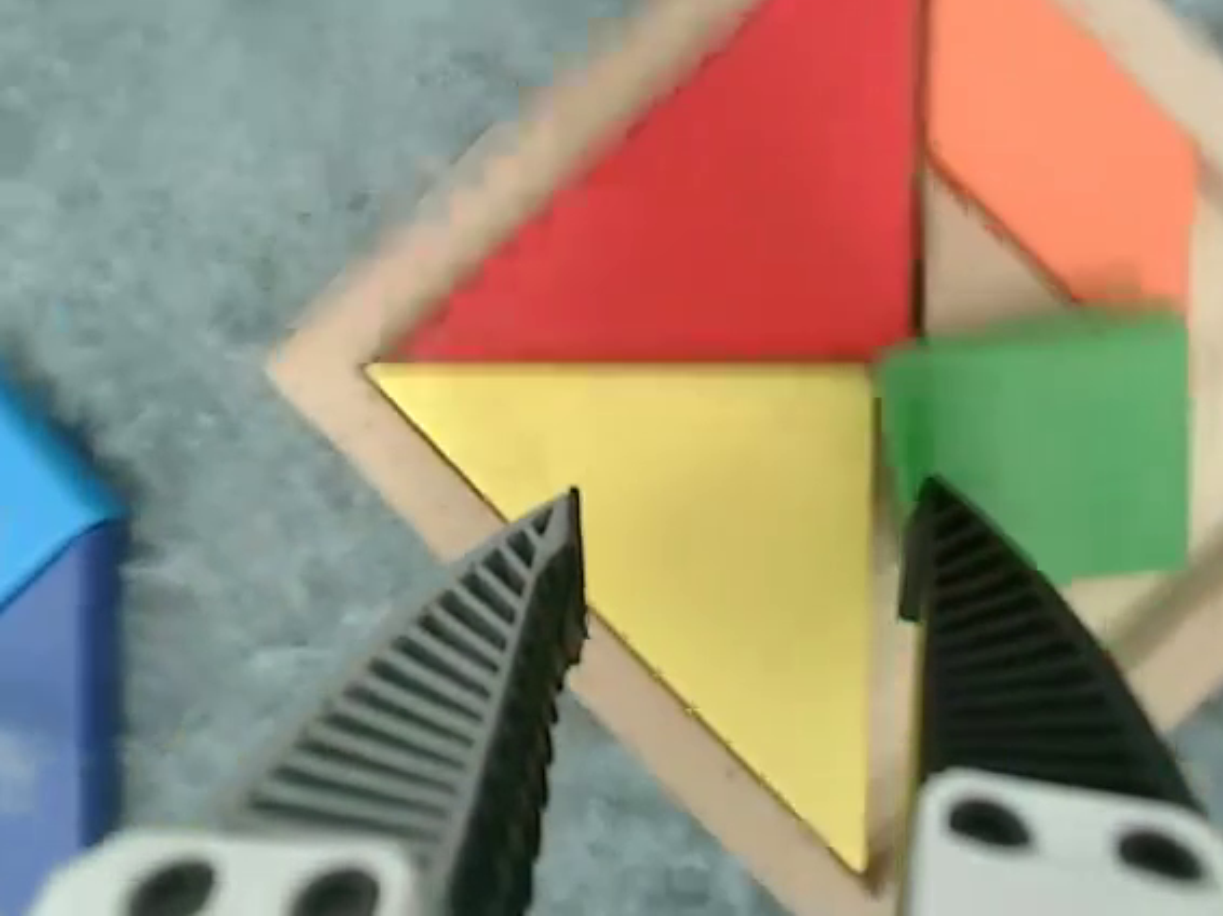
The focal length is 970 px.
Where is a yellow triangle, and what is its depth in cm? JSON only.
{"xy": [692, 506], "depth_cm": 13.3}
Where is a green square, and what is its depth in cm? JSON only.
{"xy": [1049, 430], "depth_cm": 12.7}
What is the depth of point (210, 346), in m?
0.143
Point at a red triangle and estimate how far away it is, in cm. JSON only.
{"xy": [735, 204], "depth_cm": 13.2}
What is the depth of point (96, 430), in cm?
14.3
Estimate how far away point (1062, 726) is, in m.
0.085
